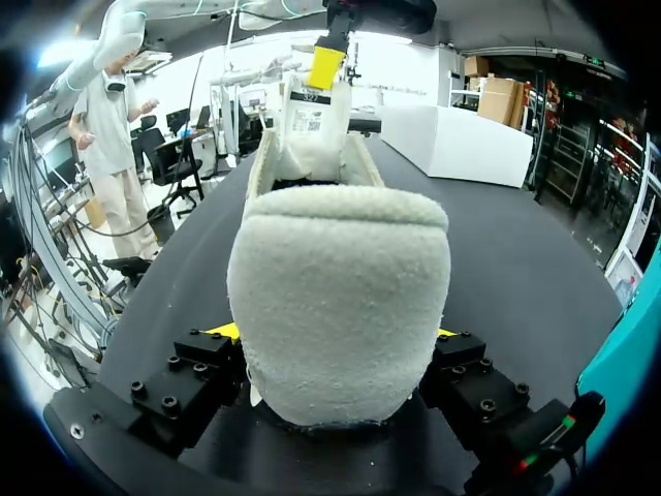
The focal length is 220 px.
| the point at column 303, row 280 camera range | 0.053 metres. |
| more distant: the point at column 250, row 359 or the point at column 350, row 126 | The point at column 350, row 126. |
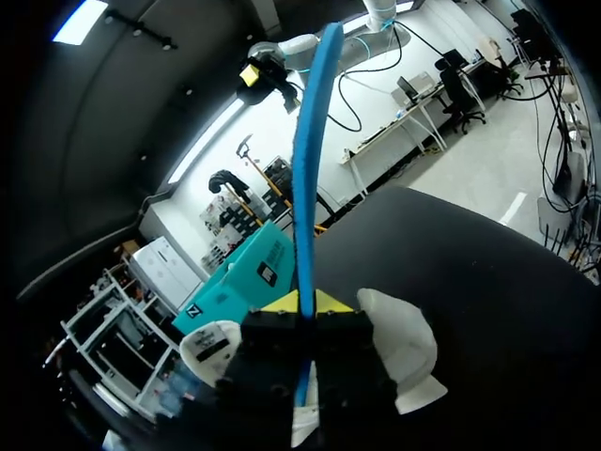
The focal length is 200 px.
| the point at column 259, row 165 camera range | 3.028 metres. |
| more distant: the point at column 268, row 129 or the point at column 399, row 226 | The point at column 268, row 129. |
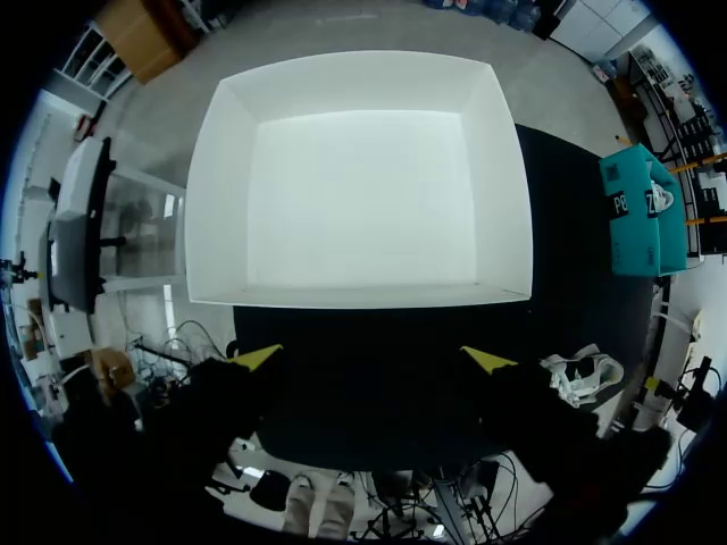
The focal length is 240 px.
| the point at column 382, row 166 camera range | 0.344 metres. |
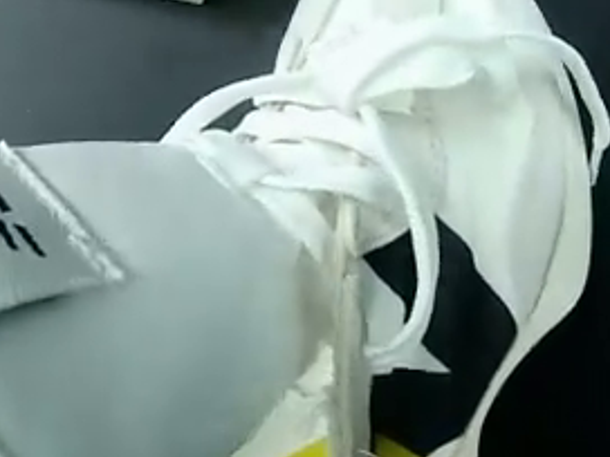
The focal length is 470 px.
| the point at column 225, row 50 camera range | 0.263 metres. |
